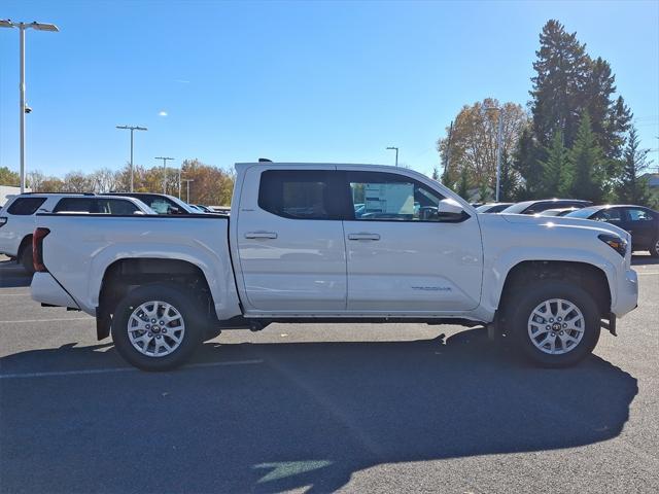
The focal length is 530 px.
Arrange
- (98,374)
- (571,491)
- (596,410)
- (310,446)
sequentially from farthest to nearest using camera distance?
(98,374), (596,410), (310,446), (571,491)

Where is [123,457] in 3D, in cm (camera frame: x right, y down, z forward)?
(-134, 136, 343)

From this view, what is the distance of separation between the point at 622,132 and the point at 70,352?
182 ft

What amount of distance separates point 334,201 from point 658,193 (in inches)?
1335

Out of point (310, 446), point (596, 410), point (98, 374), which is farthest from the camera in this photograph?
point (98, 374)

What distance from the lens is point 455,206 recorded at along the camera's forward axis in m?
5.07

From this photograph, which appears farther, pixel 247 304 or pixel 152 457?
pixel 247 304

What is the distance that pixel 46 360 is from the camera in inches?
218

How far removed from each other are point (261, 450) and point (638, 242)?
1502 centimetres

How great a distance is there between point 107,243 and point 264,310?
1.64 m

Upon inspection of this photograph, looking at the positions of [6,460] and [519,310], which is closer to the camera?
[6,460]

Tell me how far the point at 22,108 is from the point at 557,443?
80.5ft

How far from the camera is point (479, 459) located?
3410mm

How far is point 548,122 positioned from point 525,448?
51.7m

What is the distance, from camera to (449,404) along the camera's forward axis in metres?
4.32

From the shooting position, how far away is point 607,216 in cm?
1478

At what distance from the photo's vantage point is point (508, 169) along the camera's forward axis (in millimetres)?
46188

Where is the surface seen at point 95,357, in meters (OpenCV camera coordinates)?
(-2.51, 1.18, 5.68)

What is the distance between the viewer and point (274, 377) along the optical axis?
198 inches

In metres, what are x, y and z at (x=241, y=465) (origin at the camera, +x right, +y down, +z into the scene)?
(-0.55, 1.37, 3.33)

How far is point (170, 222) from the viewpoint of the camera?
16.8 ft

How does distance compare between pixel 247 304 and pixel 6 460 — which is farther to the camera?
pixel 247 304

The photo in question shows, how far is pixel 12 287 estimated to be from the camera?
10.4 metres
